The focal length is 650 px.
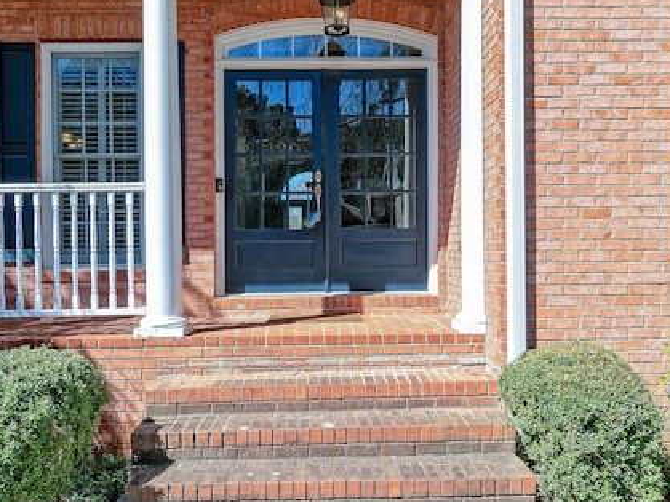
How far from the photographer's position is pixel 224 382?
4296 mm

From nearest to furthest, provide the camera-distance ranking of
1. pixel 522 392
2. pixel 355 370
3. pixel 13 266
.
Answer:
pixel 522 392, pixel 355 370, pixel 13 266

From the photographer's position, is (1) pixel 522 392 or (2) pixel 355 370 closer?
(1) pixel 522 392

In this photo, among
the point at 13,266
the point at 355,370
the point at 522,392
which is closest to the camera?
the point at 522,392

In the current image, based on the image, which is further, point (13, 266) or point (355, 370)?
point (13, 266)

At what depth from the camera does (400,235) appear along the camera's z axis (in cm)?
618

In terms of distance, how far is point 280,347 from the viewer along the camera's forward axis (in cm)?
463

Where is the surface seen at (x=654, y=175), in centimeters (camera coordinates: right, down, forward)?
(216, -52, 452)

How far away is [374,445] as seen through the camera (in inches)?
155

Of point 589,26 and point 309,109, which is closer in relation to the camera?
point 589,26

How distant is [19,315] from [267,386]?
6.63ft

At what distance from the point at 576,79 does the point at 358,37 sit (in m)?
2.28

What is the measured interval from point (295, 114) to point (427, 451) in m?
3.42

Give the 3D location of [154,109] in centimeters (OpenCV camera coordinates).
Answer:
(-128, -100, 449)

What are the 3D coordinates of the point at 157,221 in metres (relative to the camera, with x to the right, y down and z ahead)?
(-1.26, -0.21, 4.51)

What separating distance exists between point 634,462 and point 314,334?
7.06ft

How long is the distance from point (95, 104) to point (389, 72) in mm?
2770

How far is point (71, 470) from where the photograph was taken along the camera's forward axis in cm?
350

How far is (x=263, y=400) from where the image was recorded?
13.7 ft

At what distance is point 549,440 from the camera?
362 cm

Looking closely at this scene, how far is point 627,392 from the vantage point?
12.0 ft

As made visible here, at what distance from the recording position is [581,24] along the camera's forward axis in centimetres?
446

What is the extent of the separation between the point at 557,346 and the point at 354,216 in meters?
2.53
